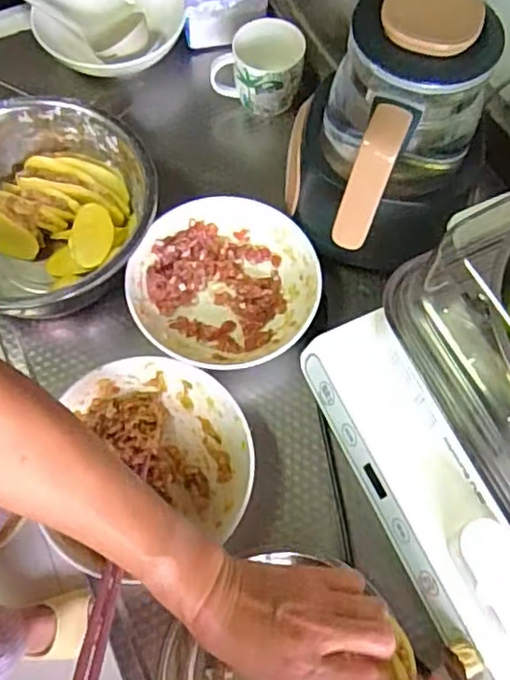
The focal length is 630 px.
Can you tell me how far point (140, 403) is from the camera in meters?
0.565

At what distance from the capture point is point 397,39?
45.8 cm

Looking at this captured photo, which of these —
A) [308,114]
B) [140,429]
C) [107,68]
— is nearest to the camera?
[140,429]

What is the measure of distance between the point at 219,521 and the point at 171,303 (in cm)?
21.2

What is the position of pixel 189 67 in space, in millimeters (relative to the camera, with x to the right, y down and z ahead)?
(-83, -342, 776)

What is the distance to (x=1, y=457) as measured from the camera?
0.365m

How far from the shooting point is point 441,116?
489 mm

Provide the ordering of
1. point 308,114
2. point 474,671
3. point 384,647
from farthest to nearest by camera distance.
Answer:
point 308,114, point 474,671, point 384,647

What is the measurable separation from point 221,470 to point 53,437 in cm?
19.8

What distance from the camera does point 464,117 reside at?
498 millimetres

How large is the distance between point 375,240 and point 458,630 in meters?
0.344

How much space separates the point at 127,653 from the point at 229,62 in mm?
587

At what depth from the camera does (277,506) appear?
1.866 feet

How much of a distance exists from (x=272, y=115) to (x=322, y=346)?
321 millimetres

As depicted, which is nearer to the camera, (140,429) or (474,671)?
(474,671)

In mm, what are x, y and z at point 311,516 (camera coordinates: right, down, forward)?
(49, 153, 564)

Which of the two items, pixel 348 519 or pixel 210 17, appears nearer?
pixel 348 519

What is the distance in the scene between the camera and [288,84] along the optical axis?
2.242 ft

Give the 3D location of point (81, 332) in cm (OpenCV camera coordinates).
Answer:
(-18.6, -0.8, 67.5)

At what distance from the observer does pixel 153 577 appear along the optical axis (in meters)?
0.428

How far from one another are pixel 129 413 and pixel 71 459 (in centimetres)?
17.2

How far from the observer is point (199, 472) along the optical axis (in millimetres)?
551
